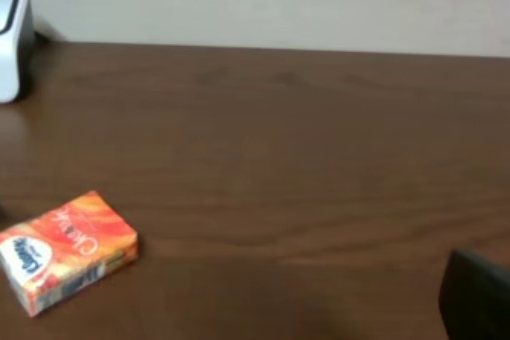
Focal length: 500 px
the orange box located at (x=60, y=250) max extent = 0.073 m
depth of the orange box located at (x=60, y=250) = 0.285 m
